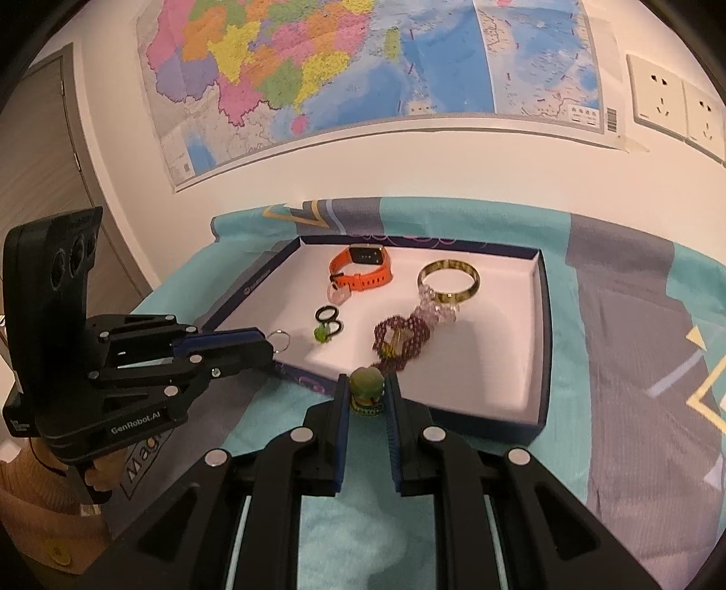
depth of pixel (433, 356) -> 207 millimeters
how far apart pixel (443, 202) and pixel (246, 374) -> 306 millimeters
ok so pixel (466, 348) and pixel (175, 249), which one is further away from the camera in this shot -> Pixel (175, 249)
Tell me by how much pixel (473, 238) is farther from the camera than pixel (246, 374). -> 93 millimeters
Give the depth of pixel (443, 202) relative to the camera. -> 330 millimeters
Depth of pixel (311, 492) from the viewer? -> 62 millimeters
